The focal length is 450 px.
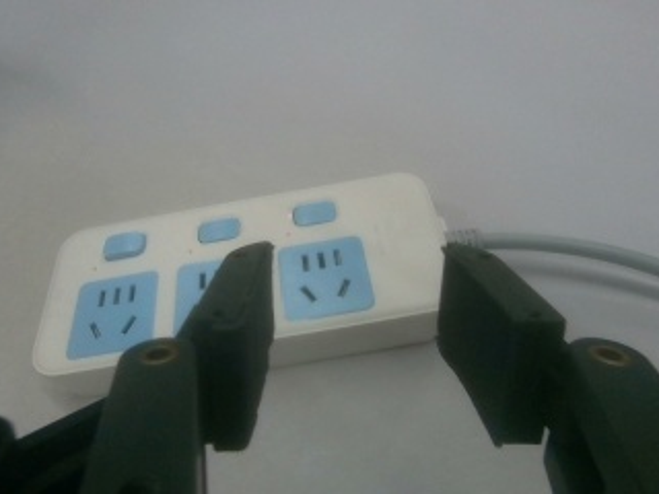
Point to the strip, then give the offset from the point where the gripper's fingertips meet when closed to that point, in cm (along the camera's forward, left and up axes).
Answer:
(116,301), offset (6.5, 9.2, -1.5)

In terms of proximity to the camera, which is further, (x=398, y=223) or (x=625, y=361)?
(x=398, y=223)

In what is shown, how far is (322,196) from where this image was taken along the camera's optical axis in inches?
7.81

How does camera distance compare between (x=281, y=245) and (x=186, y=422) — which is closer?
(x=186, y=422)

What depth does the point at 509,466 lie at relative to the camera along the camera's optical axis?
158mm

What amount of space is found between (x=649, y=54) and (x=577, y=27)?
0.156 ft

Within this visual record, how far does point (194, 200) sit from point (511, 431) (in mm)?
206

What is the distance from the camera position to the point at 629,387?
62mm

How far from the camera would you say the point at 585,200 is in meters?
0.221

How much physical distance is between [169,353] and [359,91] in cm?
24.8

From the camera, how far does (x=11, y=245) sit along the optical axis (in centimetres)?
23.7

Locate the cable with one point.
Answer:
(604,252)

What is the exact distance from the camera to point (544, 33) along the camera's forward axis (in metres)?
0.299

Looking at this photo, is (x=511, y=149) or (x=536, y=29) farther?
(x=536, y=29)

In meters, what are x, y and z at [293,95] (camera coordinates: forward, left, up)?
(0.287, 0.023, 0.097)

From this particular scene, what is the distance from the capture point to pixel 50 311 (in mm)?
178

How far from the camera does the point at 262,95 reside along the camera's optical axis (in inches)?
11.43

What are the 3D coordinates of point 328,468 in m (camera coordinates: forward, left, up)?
(0.162, 0.001, -0.081)

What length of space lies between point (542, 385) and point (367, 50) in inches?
11.14
